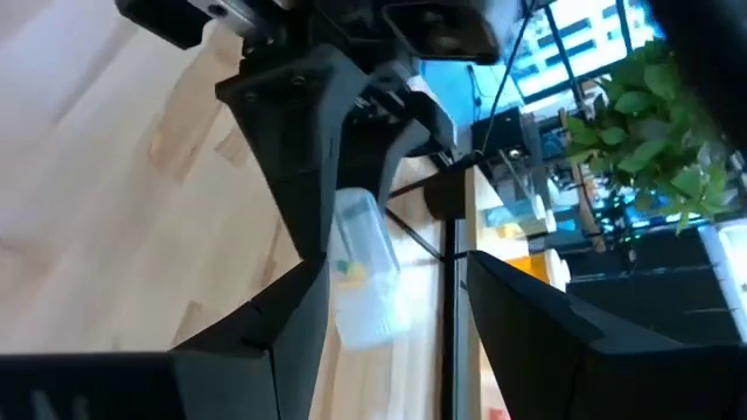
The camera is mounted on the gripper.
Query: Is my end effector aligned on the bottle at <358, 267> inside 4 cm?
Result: yes
